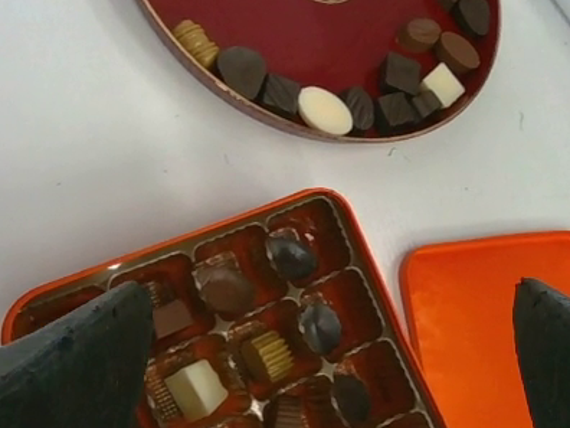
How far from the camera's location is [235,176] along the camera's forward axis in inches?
15.24

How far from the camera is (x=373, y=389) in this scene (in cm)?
34.6

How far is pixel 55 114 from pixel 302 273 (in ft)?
0.53

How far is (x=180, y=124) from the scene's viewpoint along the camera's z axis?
38.2 cm

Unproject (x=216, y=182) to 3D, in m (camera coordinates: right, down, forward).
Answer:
(-0.040, -0.019, 0.381)

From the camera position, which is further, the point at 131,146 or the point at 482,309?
the point at 482,309

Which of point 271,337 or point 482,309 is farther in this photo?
point 482,309

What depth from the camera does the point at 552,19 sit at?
1.794 ft

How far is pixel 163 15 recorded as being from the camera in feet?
1.28

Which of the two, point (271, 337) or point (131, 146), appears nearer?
point (271, 337)

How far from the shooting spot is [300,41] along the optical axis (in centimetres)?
42.6

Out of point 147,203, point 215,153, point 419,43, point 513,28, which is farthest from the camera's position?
point 513,28

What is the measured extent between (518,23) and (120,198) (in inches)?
14.81

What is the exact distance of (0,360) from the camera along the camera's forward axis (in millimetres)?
97

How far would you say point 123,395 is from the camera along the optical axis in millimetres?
129

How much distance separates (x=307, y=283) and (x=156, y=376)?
0.09 metres

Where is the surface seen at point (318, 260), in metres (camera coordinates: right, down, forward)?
(0.019, 0.026, 0.348)

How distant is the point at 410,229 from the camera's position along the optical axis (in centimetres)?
42.6

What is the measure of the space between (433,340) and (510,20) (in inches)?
11.55

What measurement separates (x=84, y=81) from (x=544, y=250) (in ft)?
1.14

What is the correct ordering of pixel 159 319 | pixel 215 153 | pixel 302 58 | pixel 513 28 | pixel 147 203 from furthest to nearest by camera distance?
pixel 513 28 > pixel 302 58 > pixel 215 153 > pixel 147 203 > pixel 159 319

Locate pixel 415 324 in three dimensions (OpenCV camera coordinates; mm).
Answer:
(86, 72, 402)

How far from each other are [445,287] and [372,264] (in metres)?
0.11
